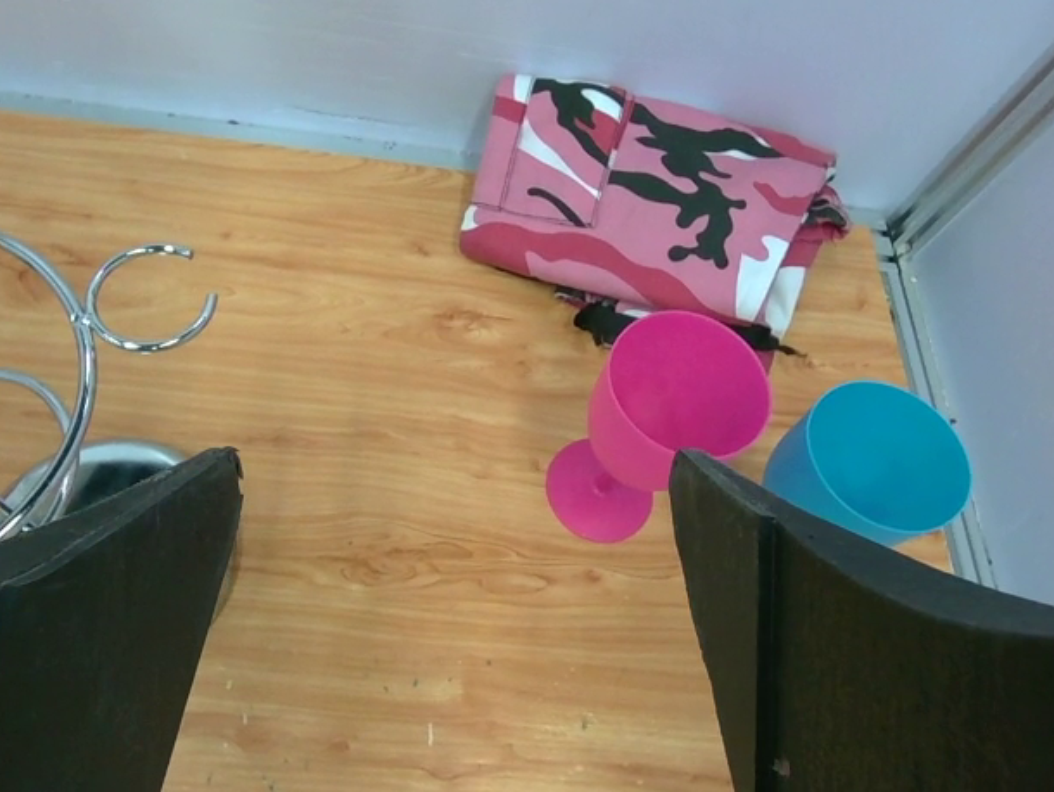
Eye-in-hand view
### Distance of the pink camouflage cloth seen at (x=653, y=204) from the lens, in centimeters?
Looks like 54.2 cm.

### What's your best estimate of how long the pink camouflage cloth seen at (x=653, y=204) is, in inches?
I'd guess 10.2 in.

